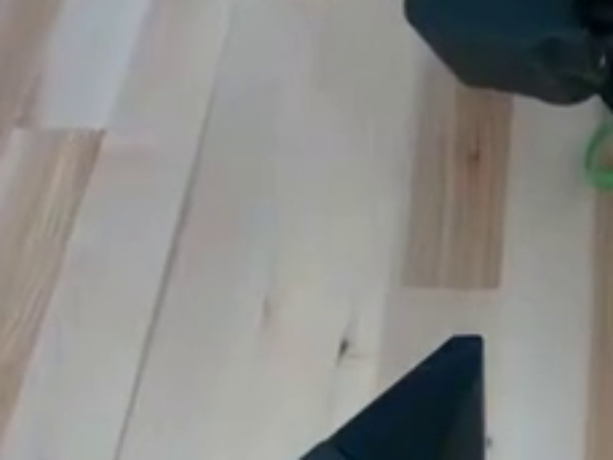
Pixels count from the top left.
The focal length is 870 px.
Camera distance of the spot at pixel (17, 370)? roughly 35.9 centimetres
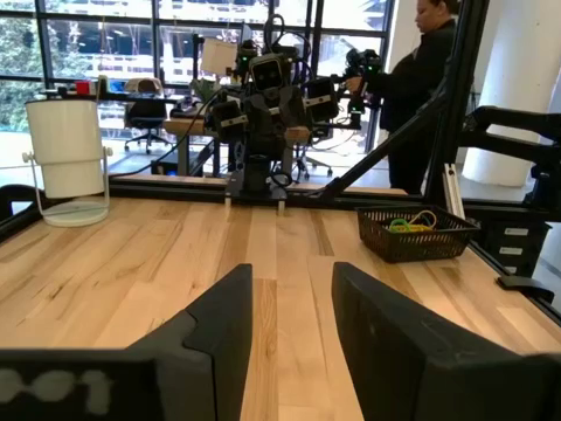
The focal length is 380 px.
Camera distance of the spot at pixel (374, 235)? roughly 58.1 centimetres
